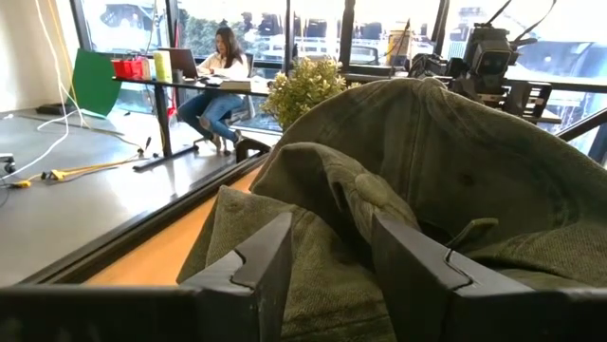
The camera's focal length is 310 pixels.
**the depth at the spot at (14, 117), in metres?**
Around 3.667 metres.

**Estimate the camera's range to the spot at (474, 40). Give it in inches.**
Around 21.1 inches.

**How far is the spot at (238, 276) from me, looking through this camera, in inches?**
Around 2.4 inches.

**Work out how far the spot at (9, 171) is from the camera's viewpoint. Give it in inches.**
Around 92.3 inches.

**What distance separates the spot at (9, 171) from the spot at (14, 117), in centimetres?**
Around 192.1 centimetres.

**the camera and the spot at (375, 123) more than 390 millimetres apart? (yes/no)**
No.

